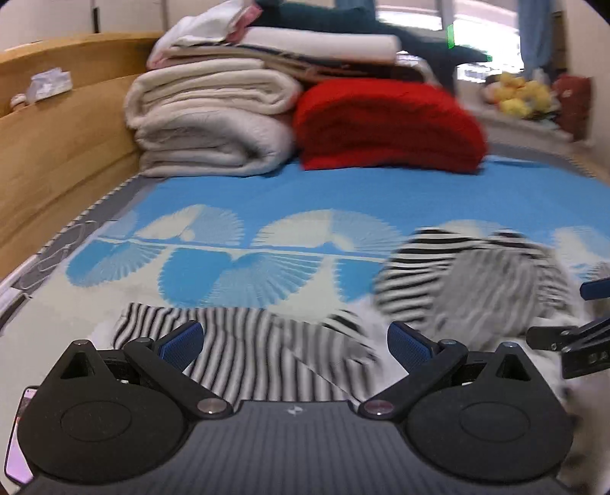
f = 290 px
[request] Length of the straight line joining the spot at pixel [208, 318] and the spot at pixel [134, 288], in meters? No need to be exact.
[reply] roughly 0.18 meters
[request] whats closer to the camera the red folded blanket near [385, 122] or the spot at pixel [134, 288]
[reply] the spot at pixel [134, 288]
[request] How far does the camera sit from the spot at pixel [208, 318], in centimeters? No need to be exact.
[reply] roughly 34 centimeters
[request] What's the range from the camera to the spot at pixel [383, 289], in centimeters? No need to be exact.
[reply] roughly 34 centimeters
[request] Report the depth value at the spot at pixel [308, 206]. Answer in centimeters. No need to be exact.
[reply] roughly 60 centimeters
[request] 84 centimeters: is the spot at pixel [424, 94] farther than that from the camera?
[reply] no
